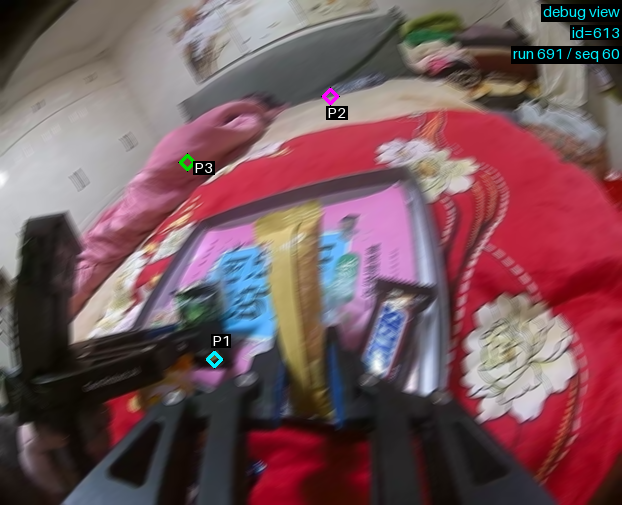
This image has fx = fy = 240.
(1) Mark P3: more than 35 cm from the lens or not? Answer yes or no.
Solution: Yes.
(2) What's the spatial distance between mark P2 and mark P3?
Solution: Approximately 119.7 cm.
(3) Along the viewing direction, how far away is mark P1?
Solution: Approximately 16.8 cm.
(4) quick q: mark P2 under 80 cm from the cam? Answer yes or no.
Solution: No.
